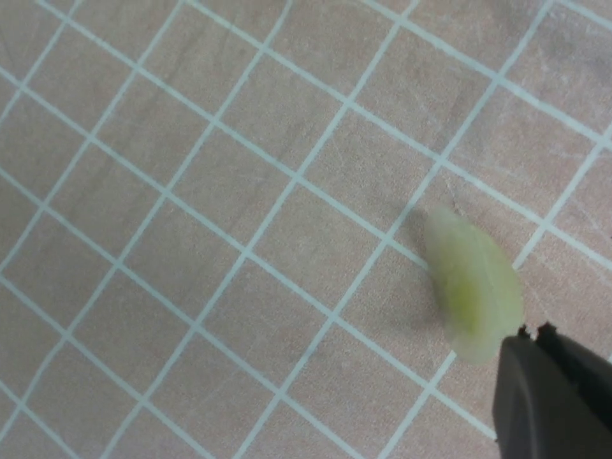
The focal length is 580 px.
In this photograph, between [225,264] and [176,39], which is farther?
[176,39]

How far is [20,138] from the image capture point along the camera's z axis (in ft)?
0.983

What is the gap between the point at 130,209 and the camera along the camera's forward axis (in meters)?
0.280

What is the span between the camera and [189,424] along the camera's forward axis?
0.259 meters

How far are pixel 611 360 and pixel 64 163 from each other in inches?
10.33

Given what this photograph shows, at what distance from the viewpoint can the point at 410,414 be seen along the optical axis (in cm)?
23.8

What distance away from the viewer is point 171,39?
28.8 centimetres

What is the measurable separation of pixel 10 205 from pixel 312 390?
0.587 feet

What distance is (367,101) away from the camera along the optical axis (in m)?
0.262

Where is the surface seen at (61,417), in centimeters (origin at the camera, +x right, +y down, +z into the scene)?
(-11.5, 8.9, 27.2)

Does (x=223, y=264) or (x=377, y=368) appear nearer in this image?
(x=377, y=368)

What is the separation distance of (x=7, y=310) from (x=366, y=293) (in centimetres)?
17.8

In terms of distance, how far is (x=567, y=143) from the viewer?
240mm

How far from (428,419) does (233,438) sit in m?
0.085

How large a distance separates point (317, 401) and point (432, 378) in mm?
50

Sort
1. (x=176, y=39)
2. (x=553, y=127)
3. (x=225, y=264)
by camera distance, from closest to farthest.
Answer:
1. (x=553, y=127)
2. (x=225, y=264)
3. (x=176, y=39)

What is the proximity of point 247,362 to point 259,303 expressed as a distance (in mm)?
27

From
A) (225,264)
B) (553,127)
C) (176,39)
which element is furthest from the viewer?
(176,39)

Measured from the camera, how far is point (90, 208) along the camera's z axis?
0.935 feet

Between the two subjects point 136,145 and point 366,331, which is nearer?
point 366,331

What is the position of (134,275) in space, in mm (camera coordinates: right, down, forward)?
(-82, 22, 275)

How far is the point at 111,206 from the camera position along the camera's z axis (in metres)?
0.283

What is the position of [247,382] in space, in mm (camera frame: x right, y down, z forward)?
(-26, 68, 255)
